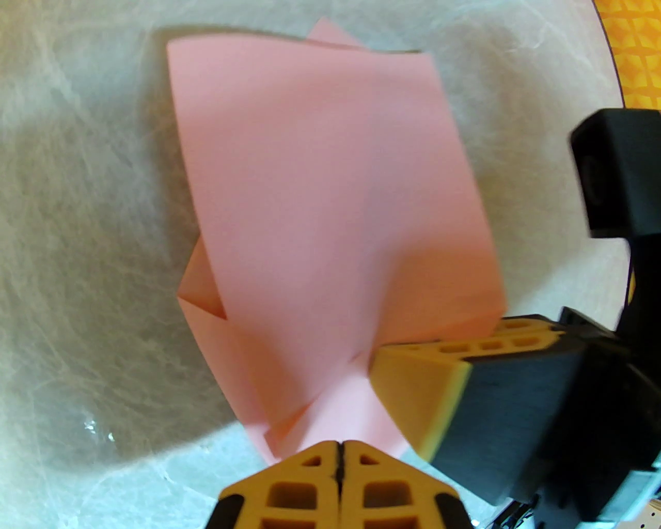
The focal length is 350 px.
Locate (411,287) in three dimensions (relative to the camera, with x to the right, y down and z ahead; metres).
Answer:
(0.030, 0.004, 0.124)

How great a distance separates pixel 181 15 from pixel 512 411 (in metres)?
0.14

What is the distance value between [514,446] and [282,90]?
0.12m

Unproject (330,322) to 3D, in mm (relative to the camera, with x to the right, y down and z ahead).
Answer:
(1, 14, 108)

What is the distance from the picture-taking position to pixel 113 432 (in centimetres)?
8.1

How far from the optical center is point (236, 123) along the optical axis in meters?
0.08

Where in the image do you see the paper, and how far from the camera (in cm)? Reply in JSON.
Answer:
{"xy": [320, 205], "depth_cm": 10.0}

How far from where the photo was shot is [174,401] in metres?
0.09

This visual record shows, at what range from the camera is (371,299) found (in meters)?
0.12

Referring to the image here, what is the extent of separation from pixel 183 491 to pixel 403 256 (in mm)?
116

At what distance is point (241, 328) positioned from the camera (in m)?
0.09

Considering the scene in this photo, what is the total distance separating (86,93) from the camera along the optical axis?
0.202ft

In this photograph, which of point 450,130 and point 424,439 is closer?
point 424,439

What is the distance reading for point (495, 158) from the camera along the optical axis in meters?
0.14

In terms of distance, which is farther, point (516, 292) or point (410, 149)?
point (516, 292)

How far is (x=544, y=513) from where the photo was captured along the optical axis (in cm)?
7.3

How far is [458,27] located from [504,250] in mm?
111

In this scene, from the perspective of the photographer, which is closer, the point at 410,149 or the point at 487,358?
the point at 487,358
